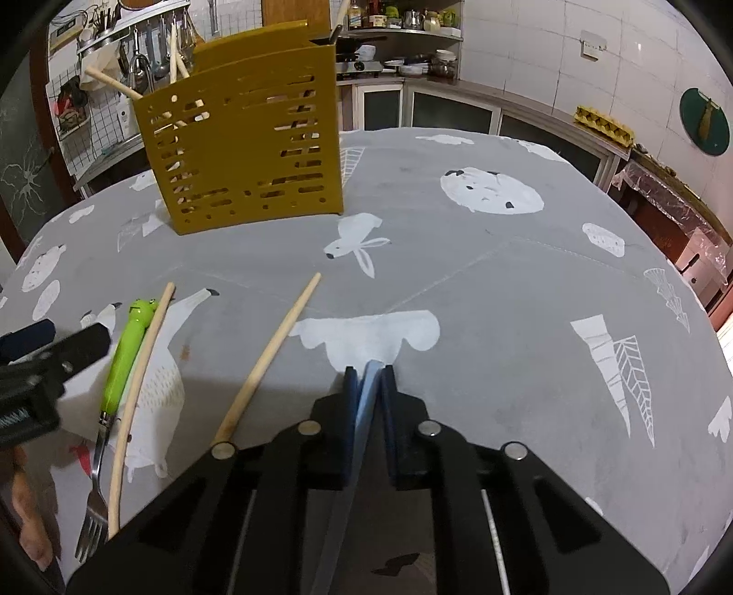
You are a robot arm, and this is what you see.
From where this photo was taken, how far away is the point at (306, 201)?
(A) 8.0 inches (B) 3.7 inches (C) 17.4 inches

(A) 8.0 inches

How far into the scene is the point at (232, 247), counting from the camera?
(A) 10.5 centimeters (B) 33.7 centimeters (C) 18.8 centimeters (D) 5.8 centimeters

(C) 18.8 centimeters

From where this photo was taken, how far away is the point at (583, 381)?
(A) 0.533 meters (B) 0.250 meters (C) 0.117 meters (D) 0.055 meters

(C) 0.117 meters

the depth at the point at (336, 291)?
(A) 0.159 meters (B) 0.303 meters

(A) 0.159 meters

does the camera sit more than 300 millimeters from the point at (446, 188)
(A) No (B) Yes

(A) No

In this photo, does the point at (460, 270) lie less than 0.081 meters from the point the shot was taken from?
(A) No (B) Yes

(A) No

